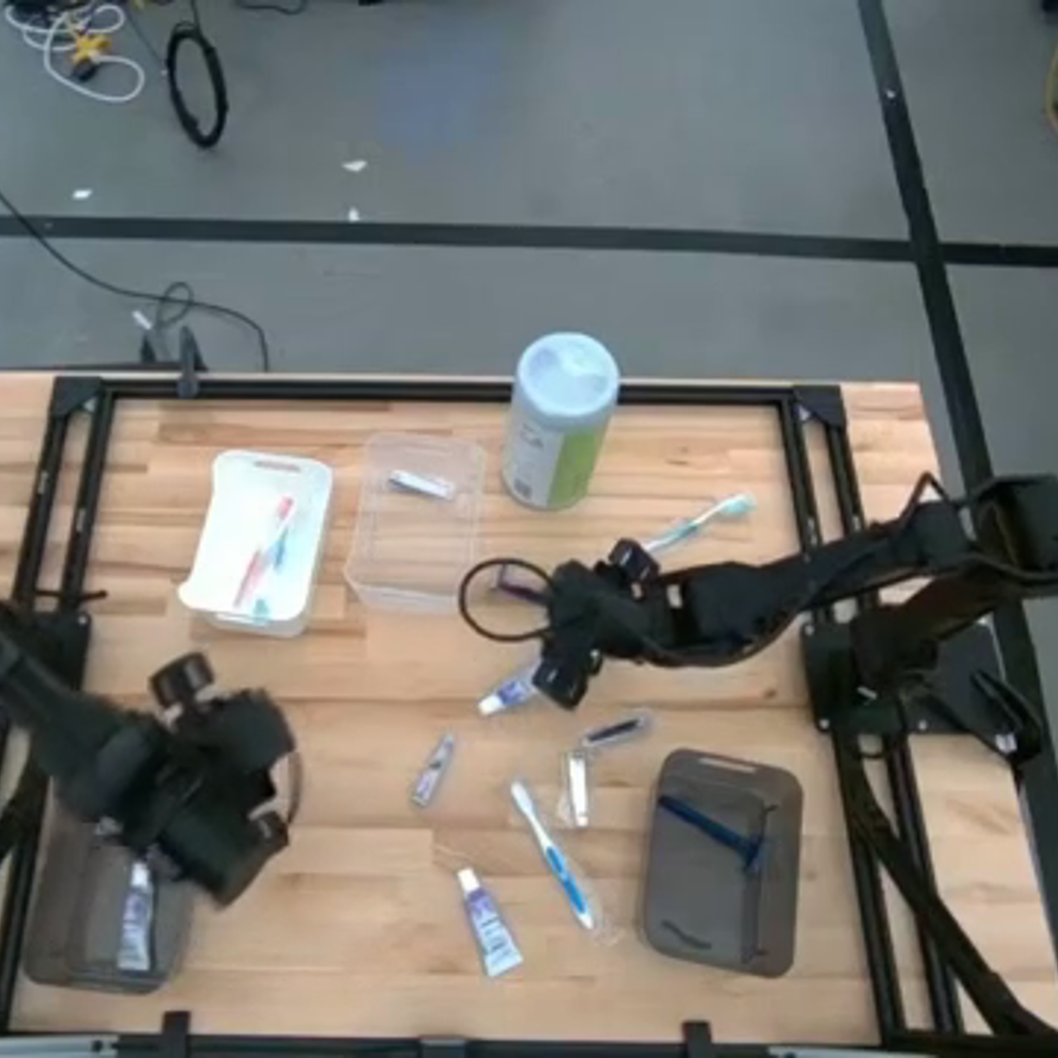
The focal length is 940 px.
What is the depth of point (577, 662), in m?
0.935
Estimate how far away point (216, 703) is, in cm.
80.3
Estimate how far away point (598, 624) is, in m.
0.799
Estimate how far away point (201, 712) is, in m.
0.796
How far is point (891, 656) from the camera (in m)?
0.885
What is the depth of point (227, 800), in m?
0.773
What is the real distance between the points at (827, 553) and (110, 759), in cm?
55.1
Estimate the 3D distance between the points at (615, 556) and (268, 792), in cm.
41.3
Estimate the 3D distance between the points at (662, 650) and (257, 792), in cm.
36.2
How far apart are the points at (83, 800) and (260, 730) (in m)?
0.166
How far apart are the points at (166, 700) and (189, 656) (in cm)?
4.3
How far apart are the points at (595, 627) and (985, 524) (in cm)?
31.5
